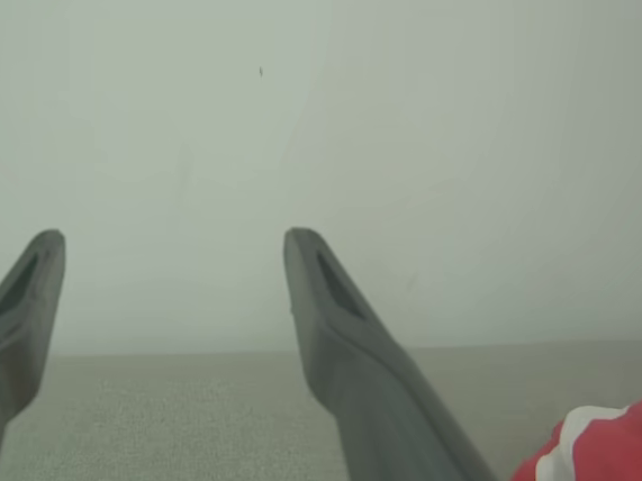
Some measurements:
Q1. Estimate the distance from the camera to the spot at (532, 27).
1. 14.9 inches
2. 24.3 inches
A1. 2.

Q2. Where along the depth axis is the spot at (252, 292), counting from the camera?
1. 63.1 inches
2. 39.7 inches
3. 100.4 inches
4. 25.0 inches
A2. 4.

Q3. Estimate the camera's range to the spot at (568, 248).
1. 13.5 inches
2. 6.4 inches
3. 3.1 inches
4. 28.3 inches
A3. 4.

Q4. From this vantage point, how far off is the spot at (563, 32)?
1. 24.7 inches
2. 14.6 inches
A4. 1.

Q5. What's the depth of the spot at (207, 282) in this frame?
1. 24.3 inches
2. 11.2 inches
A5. 1.

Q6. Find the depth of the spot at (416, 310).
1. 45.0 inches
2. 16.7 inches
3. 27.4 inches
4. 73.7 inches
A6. 3.

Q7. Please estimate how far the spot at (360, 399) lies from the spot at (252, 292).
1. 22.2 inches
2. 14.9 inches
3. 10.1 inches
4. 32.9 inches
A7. 1.

